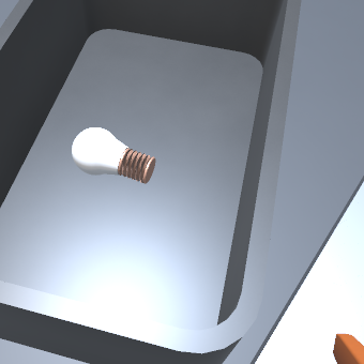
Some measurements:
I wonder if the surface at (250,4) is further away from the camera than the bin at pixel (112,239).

yes

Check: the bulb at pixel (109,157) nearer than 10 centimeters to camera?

no

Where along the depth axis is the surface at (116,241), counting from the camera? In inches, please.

The surface at (116,241) sits about 9.4 inches away.

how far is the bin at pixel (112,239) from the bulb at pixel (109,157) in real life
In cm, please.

Roughly 4.6 centimeters in a straight line.

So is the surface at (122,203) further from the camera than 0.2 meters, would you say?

yes

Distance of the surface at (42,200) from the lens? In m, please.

The surface at (42,200) sits about 0.249 meters away.

